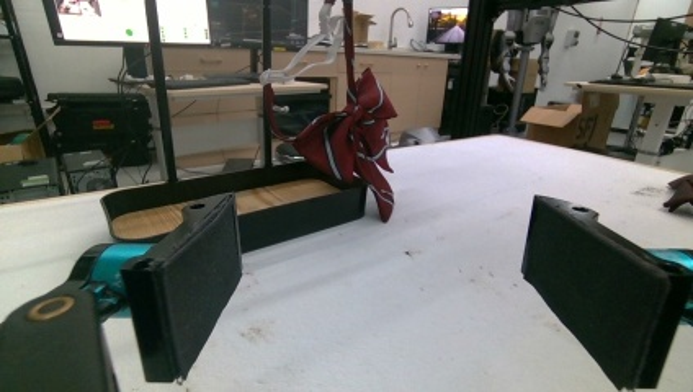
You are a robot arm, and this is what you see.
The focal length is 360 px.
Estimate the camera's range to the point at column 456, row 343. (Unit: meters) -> Its depth is about 0.184 m.
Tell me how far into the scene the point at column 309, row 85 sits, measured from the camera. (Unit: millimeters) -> 1686 mm from the camera.
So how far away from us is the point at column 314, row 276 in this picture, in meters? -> That's 0.236 m.
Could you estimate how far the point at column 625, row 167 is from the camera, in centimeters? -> Looks like 51.7 cm.
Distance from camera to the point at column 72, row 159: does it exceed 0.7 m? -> yes
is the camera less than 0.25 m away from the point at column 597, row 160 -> no
